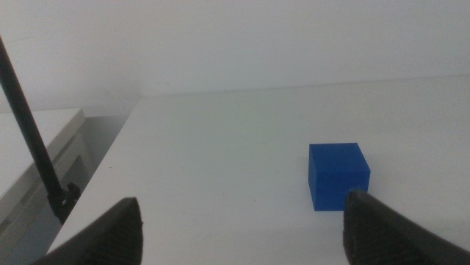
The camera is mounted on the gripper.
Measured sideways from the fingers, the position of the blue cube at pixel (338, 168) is 9 cm to the right.
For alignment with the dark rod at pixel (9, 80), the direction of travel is left.
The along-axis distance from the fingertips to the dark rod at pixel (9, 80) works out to 28 cm.
